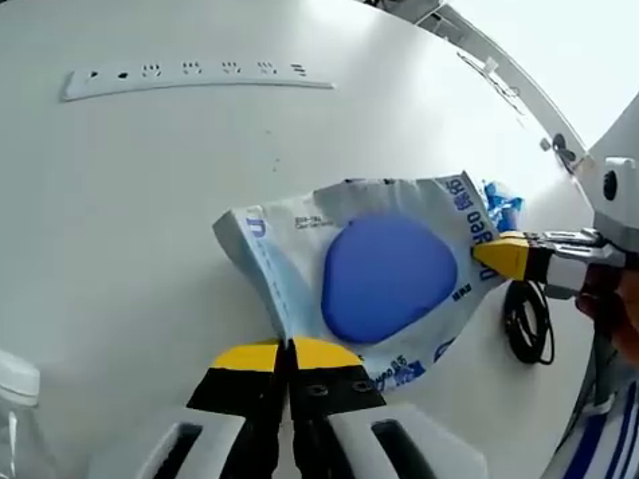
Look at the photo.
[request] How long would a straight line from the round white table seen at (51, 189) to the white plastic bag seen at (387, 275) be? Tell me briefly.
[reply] Roughly 225 millimetres.
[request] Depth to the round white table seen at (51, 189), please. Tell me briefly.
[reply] Somewhere near 122 millimetres.
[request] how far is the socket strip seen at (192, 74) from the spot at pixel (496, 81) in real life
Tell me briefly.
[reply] About 1461 millimetres, straight-line.
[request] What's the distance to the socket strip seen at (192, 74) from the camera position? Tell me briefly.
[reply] That's 221 millimetres.
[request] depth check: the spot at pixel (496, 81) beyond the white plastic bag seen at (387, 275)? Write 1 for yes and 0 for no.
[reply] 1
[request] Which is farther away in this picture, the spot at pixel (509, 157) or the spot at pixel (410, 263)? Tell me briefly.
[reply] I think the spot at pixel (509, 157).
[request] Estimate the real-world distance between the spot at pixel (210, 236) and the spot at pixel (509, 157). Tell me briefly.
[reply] My estimate is 580 millimetres.
